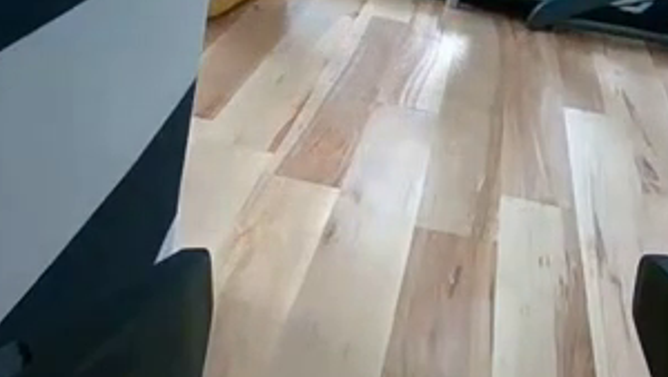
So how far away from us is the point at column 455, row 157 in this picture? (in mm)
It's roughly 464 millimetres from the lens.
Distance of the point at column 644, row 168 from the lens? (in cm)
It's roughly 48.6 centimetres from the lens.
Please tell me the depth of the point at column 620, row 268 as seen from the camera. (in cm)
Around 37.9 centimetres.
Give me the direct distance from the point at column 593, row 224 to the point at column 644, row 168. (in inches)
roughly 4.0 inches
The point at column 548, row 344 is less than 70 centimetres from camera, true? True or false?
True.
